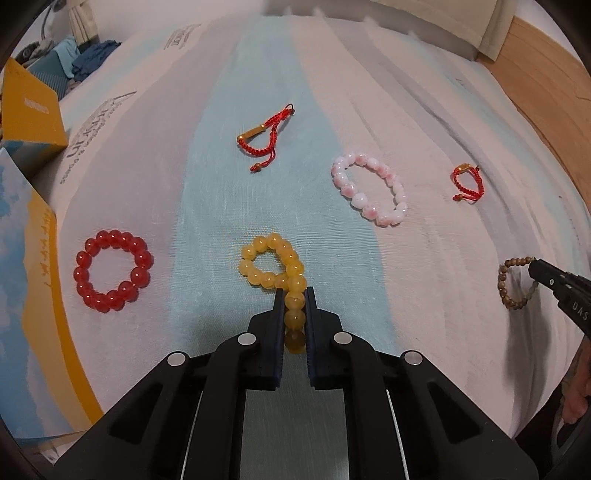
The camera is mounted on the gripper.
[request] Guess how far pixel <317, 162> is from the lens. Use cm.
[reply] Looks like 19.2cm.
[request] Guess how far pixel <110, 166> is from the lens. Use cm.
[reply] Looks like 18.2cm.
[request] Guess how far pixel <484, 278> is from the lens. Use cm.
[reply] Looks like 15.4cm.
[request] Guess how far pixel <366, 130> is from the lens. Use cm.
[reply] Looks like 23.0cm.
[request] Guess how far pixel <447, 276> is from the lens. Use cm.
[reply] Looks like 15.2cm.
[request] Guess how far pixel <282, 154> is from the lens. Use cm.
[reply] Looks like 19.3cm.
